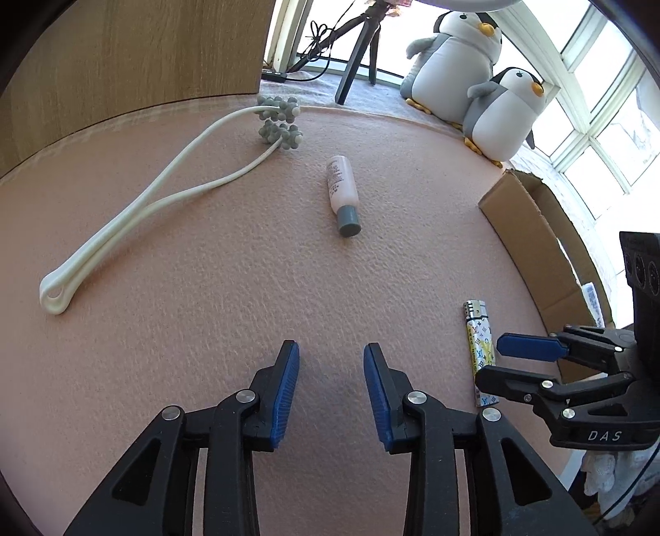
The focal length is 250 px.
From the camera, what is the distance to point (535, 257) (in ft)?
0.679

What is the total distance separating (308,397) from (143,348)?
93 millimetres

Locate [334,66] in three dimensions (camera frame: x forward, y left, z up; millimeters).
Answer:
(356, -6, 412)

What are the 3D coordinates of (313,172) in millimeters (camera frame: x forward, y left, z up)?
(200, 16, 92)

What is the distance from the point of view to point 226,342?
0.122 metres

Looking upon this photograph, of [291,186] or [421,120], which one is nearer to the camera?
[291,186]

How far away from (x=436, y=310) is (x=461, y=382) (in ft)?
0.183

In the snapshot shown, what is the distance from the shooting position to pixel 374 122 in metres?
0.286

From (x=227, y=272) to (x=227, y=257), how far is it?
1.0cm

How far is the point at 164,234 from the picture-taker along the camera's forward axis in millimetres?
137

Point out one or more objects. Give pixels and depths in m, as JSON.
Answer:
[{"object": "looped white handle", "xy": [157, 202], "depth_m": 0.128}, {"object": "grey cap", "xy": [349, 222], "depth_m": 0.163}]

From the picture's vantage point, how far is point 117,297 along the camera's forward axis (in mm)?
110

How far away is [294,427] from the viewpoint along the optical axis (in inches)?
4.40

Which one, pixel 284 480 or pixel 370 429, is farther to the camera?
pixel 370 429

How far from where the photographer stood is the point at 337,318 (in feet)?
0.481

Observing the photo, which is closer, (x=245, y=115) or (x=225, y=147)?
(x=225, y=147)

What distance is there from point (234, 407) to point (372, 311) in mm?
106

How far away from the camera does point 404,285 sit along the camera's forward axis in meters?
0.172
